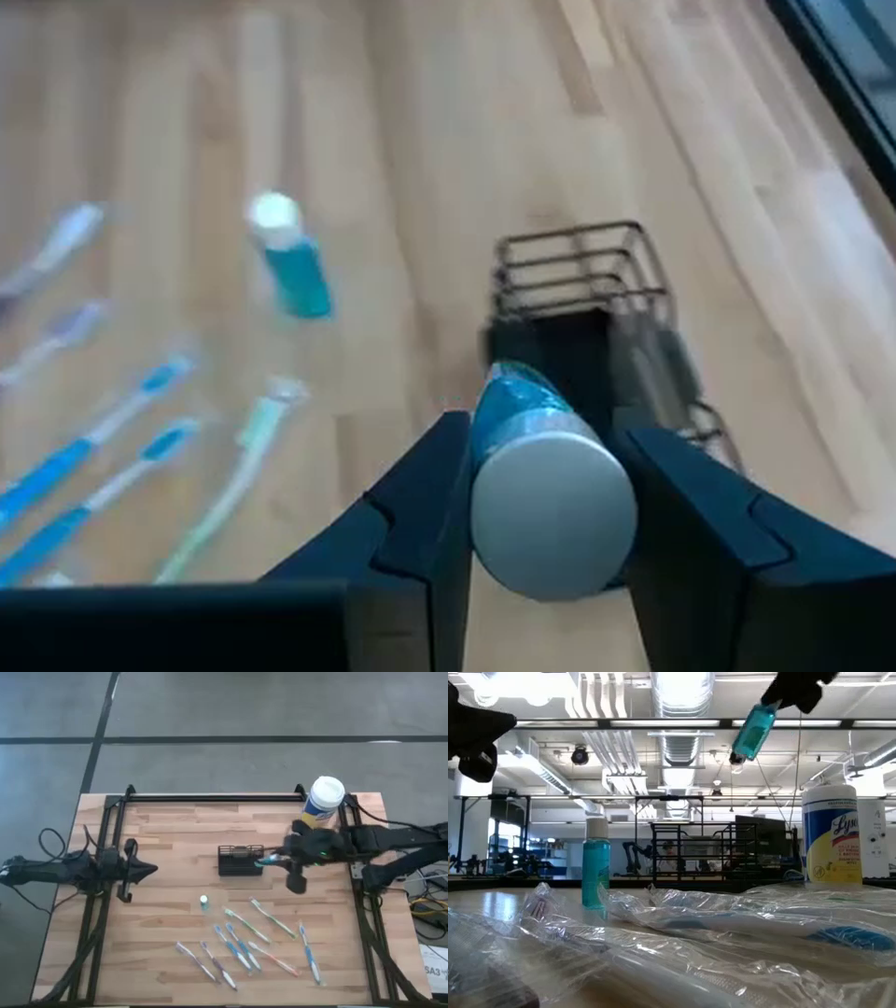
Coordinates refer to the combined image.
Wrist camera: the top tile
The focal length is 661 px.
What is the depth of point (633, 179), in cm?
47.1
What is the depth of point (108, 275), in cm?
40.7
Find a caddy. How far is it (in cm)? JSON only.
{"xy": [605, 339], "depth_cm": 38.2}
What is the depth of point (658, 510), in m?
0.081
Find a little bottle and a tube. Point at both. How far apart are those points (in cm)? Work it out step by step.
Little bottle: at (289, 257), depth ≈ 34.7 cm
Tube: at (538, 481), depth ≈ 8.3 cm
Offset in the image plane ≈ 12.6 cm
Depth offset = 34.7 - 8.3 = 26.4 cm
Straight-line distance = sqrt(offset in the image plane^2 + depth offset^2) = sqrt(12.6^2 + 26.4^2) = 29.3 cm
